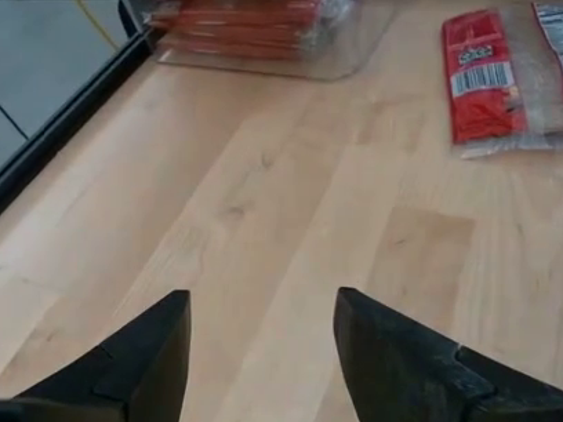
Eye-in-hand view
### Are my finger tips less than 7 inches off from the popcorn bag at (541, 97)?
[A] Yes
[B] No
B

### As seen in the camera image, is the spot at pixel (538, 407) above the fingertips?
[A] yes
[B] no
B

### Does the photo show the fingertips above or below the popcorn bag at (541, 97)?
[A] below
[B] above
A

